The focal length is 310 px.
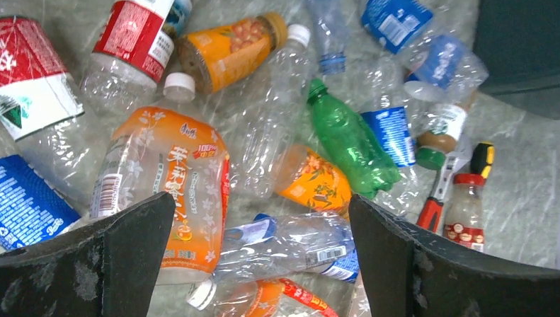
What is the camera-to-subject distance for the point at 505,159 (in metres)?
0.571

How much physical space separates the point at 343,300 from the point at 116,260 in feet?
1.293

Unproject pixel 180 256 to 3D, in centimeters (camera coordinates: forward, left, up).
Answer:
(23.9, 7.9, -7.8)

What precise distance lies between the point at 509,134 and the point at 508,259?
23.6 centimetres

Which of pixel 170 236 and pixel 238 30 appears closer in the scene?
pixel 170 236

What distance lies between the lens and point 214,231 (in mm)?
272

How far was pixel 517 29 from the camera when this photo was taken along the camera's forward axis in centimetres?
46.2

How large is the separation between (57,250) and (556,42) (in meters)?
0.568

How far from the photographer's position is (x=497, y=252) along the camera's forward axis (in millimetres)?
563

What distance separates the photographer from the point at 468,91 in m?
0.429

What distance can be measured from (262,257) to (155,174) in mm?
139

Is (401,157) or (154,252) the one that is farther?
(401,157)

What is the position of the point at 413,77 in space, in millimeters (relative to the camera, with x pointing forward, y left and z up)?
(444, -192, 116)

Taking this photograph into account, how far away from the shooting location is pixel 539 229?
617mm

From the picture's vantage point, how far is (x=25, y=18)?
23.9 cm

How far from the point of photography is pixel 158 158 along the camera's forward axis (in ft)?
0.839

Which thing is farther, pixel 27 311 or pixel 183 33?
pixel 183 33
